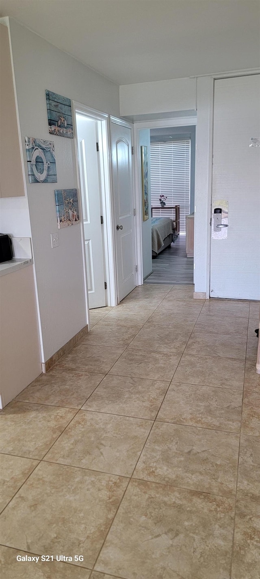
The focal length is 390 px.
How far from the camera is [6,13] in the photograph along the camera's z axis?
2.45 metres

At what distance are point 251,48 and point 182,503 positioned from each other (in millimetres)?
3530

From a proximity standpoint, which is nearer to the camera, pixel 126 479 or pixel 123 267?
pixel 126 479

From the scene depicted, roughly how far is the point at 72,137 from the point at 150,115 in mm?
1700

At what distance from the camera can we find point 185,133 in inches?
363

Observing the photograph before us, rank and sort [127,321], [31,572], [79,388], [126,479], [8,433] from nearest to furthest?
[31,572]
[126,479]
[8,433]
[79,388]
[127,321]

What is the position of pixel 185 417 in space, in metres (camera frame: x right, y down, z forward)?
(0.35, 0.80, 2.45)

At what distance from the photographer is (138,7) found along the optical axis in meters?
2.43

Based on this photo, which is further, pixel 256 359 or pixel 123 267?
pixel 123 267

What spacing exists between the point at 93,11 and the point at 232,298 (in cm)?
336

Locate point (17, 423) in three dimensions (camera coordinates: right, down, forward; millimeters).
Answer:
(-711, 846, 2457)

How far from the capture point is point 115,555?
1.56 m

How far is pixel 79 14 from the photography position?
8.20ft

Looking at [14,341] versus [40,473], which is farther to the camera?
[14,341]

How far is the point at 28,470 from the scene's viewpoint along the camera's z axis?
2.05 meters

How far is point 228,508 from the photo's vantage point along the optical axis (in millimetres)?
1757

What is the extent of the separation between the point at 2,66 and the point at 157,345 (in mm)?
2454

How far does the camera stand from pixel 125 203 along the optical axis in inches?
195

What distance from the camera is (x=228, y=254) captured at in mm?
4680

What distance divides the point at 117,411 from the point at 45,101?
7.60 feet

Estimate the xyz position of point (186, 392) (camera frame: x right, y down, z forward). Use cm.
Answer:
(40, 73, 274)

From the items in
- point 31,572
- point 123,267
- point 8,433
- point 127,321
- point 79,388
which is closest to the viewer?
point 31,572

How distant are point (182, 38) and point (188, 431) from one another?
2855mm
